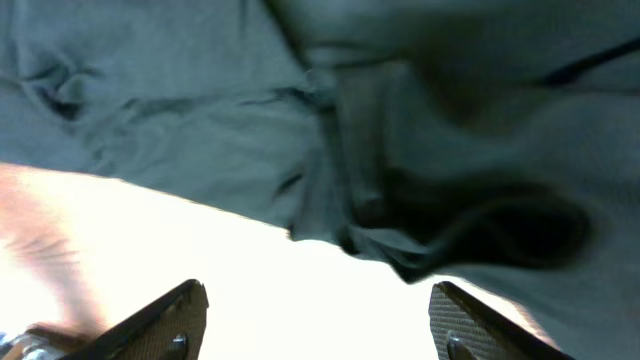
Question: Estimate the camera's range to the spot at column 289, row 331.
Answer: 31.2 centimeters

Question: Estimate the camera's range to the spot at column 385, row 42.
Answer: 15.9 centimeters

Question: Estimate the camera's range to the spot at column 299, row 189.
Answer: 21.8 centimeters

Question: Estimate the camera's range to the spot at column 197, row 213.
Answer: 26.5 centimeters

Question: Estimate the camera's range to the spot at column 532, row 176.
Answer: 13.4 centimeters

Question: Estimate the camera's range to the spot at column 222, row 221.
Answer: 26.1 centimeters

